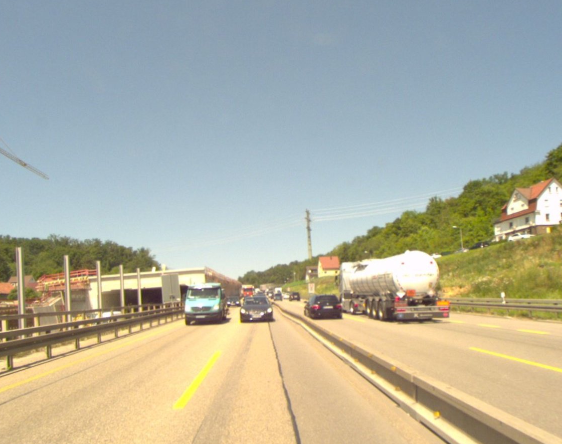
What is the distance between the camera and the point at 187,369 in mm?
9853

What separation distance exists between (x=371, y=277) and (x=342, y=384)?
18170 millimetres

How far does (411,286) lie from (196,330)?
10.1 meters

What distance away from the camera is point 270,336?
16.9 metres

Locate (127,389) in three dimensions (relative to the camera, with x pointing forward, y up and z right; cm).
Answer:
(787, -306, -284)

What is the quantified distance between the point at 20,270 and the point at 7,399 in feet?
46.8

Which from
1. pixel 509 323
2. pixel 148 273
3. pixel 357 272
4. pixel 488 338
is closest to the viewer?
pixel 488 338

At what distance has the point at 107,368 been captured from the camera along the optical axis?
10.3 metres

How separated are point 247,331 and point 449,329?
324 inches

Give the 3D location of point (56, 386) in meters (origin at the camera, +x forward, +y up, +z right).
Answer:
(8.42, -3.22, -4.46)

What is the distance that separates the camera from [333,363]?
1006cm

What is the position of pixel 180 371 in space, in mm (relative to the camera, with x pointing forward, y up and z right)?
(9600, -3303, -2246)

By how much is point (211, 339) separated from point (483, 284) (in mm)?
26552

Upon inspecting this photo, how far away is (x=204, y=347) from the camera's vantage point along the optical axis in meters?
13.9

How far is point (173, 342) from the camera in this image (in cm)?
1562

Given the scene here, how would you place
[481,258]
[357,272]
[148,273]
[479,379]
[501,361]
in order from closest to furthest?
[479,379] < [501,361] < [357,272] < [481,258] < [148,273]

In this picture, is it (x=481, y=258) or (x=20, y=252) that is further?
(x=481, y=258)

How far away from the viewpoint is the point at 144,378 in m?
8.89

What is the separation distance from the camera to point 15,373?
398 inches

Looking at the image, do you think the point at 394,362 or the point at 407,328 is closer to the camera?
the point at 394,362

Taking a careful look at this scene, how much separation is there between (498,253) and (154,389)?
58680mm

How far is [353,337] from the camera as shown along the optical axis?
51.9 feet
